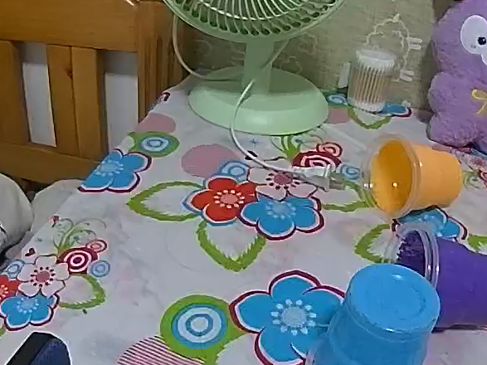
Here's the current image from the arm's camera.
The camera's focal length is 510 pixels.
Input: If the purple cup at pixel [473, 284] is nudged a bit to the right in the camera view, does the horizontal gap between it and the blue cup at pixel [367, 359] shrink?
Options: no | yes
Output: no
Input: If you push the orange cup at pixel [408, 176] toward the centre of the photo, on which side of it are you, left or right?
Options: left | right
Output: right
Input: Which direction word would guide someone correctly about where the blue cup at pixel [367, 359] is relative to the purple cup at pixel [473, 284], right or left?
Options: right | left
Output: left
